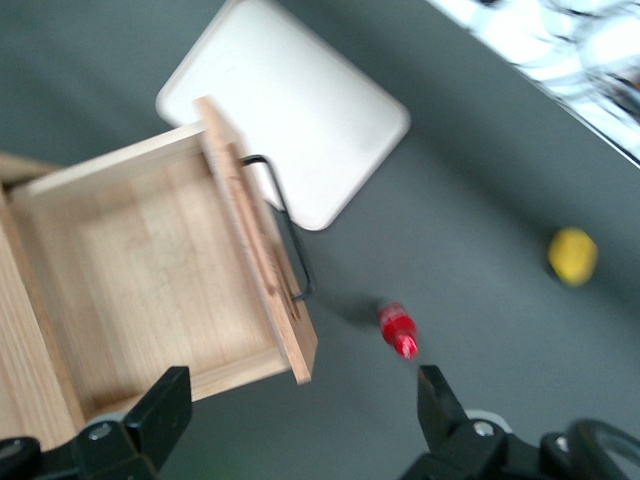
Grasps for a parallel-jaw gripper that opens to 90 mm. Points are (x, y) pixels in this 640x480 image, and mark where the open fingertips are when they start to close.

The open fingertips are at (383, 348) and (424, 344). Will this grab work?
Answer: Yes

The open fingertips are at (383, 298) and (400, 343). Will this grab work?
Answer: No

